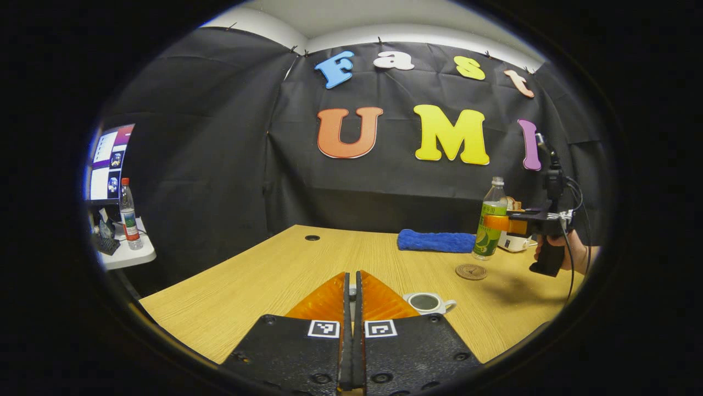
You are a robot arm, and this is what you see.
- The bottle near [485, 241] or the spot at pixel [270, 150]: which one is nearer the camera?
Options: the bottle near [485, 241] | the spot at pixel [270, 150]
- the bottle near [485, 241]
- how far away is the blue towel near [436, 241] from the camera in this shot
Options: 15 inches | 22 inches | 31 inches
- 22 inches
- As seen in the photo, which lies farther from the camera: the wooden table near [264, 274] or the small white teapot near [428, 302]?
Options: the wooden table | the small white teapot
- the wooden table
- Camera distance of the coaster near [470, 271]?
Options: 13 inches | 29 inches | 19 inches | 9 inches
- 13 inches
